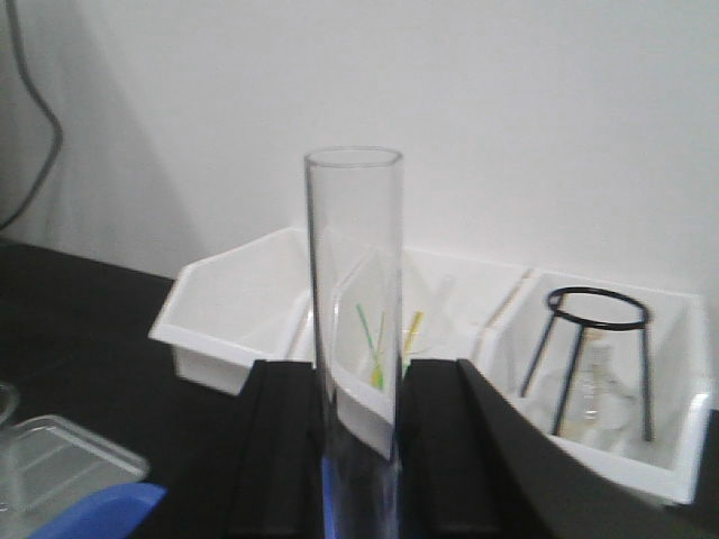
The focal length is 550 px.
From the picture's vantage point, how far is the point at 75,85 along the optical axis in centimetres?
88.3

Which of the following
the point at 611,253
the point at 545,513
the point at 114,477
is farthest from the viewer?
the point at 611,253

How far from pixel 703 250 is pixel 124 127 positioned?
0.787 metres

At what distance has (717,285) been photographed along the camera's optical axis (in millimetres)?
538

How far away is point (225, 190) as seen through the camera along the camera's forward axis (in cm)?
79.2

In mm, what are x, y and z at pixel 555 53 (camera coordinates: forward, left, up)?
(551, -193, 198)

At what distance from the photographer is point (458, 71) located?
0.599 meters

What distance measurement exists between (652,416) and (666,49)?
1.080 feet

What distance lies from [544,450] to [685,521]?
0.439 m

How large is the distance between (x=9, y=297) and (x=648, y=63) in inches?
33.70

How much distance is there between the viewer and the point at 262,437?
8.7 centimetres

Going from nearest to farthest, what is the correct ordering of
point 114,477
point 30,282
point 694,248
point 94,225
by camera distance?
point 114,477, point 694,248, point 30,282, point 94,225

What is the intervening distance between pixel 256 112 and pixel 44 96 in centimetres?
43.5

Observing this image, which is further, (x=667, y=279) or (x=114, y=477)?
(x=667, y=279)

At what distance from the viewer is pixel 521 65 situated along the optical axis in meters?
0.568

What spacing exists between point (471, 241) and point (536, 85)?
0.182 meters

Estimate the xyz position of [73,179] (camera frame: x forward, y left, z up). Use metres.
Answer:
(0.939, 0.483, 0.125)

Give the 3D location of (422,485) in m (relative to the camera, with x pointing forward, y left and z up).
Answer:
(0.079, -0.009, -0.033)

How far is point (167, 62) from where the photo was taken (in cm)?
78.3

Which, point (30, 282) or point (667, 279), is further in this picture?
point (30, 282)

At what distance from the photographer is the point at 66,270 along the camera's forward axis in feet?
2.997

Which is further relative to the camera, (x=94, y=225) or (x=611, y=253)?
(x=94, y=225)

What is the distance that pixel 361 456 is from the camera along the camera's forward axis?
0.344 ft
